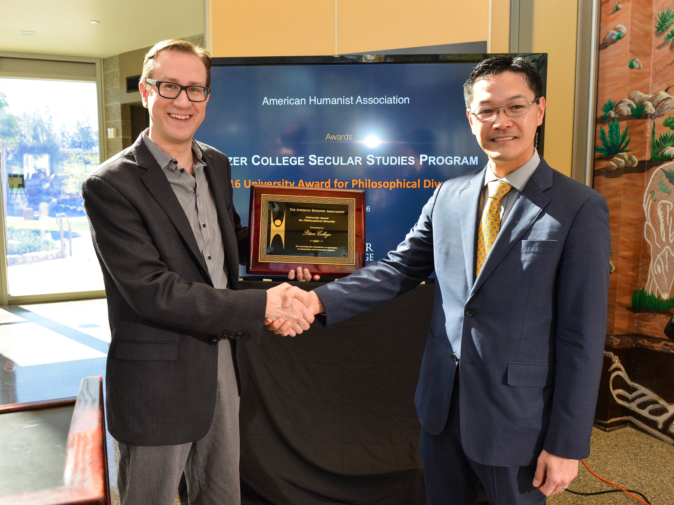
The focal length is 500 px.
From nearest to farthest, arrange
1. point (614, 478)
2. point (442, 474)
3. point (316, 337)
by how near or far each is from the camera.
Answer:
point (442, 474), point (316, 337), point (614, 478)

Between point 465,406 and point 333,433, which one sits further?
point 333,433

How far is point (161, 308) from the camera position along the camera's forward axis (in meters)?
1.37

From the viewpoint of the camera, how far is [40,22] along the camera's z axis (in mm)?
5420

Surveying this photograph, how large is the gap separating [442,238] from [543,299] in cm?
36

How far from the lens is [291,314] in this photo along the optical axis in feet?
5.61

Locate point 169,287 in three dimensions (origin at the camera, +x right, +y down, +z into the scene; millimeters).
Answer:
(-467, 97, 1392)

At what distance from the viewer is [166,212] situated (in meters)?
1.44

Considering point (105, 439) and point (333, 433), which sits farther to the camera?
point (333, 433)

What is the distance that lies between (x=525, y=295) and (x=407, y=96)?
4.86ft

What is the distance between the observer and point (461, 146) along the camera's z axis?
2478mm

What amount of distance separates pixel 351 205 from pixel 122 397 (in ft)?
3.68

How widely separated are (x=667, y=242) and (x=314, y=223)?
7.57 ft

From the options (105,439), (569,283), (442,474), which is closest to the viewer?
(105,439)

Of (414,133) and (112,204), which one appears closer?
(112,204)

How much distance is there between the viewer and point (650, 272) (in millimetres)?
3156

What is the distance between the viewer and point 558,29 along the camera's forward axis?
124 inches

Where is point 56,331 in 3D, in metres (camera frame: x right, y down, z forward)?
(-3.06, 0.86, 5.41)

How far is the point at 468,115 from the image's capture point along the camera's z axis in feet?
4.95

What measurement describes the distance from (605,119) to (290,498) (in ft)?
9.57

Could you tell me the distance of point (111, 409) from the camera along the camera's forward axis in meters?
1.44

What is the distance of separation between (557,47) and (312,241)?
225 cm

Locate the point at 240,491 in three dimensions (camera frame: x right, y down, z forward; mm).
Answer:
(-425, 1054, 2199)
